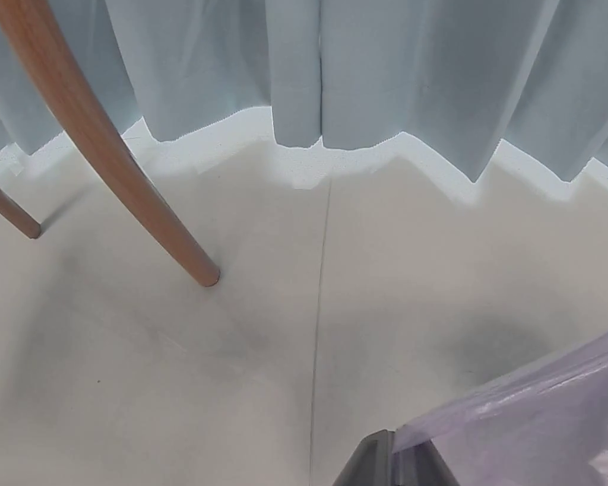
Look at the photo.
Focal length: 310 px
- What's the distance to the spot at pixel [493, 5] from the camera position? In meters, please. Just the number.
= 0.219
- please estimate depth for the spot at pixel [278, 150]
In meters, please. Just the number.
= 0.454
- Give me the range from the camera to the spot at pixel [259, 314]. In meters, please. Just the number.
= 0.329
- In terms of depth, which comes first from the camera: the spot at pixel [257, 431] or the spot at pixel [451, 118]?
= spot at pixel [257, 431]
